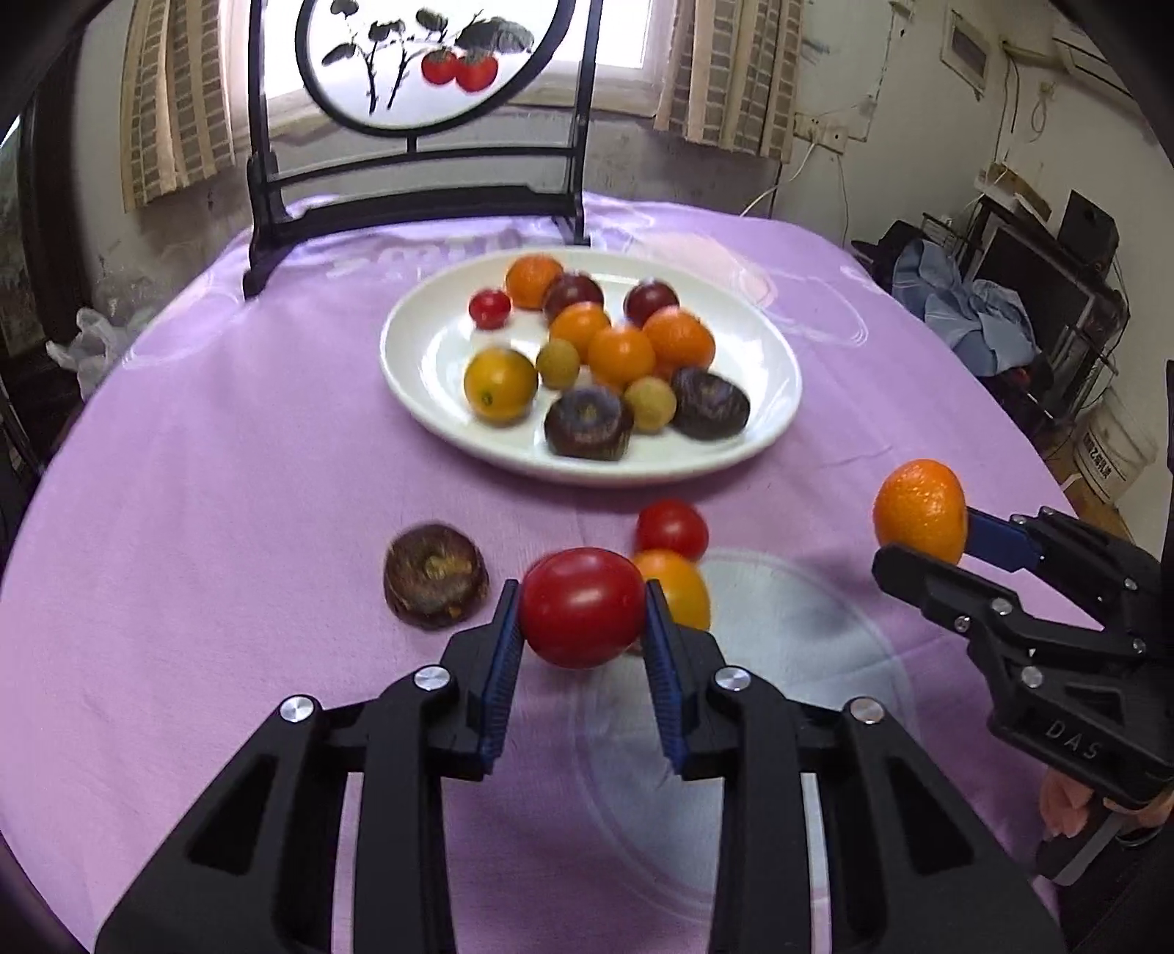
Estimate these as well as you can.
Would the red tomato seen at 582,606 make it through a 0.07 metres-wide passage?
yes
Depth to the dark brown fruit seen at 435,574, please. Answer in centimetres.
16.1 centimetres
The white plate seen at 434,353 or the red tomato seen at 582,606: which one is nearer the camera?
the red tomato
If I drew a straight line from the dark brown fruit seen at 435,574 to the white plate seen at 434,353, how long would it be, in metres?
0.160 metres
